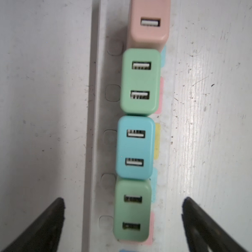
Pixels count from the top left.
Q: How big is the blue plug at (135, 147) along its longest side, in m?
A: 0.040 m
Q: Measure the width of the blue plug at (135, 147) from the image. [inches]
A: 1.0 in
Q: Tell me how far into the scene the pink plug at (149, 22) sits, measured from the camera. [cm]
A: 9.2 cm
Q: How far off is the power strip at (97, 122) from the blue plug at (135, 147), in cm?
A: 6.1 cm
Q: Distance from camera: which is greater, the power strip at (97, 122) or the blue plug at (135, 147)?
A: the power strip
